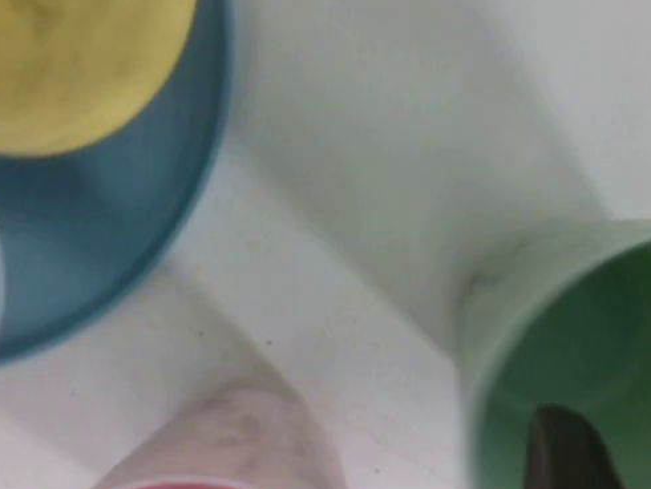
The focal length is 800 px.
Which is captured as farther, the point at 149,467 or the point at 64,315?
the point at 64,315

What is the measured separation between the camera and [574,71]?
0.774 feet

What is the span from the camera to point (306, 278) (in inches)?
9.80

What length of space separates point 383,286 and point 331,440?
53 millimetres

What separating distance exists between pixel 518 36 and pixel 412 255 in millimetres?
71

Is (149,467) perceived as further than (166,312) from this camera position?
No

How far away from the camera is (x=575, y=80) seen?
236 millimetres

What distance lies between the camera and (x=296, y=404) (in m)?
0.255

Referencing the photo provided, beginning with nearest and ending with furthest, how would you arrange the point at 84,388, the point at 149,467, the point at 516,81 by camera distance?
1. the point at 149,467
2. the point at 516,81
3. the point at 84,388

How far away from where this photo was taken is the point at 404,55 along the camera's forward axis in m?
0.235

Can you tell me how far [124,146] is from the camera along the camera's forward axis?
0.239 metres

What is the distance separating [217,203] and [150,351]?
0.052 meters

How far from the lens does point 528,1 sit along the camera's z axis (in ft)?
0.761

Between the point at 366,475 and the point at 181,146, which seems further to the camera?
the point at 366,475

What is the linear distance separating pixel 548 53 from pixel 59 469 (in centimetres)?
19.9

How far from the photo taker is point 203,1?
228mm

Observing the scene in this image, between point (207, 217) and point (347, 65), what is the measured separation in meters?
0.062

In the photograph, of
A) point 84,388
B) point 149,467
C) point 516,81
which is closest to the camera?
point 149,467

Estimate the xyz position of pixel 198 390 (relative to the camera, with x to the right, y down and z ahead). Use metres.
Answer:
(-0.040, 0.046, 0.256)

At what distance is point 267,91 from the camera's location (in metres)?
0.238

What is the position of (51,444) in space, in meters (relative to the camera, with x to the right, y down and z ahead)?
(-0.087, 0.064, 0.260)

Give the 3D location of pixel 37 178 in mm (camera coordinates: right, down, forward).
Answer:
(-85, -19, 242)

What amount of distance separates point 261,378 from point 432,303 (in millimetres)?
59
